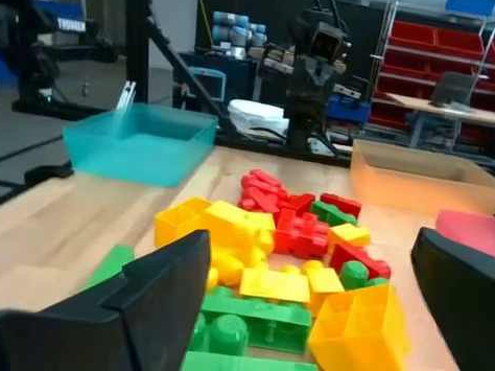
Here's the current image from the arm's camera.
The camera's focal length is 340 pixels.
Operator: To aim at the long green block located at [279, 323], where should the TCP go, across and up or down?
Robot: left 1.1 cm / down 14.5 cm
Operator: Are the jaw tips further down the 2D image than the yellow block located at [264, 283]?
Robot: no
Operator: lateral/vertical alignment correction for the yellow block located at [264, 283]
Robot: left 2.4 cm / down 13.7 cm
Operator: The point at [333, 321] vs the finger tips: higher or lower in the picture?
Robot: lower
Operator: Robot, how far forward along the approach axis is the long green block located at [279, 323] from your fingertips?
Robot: 12.0 cm
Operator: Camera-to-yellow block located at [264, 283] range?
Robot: 30.9 cm
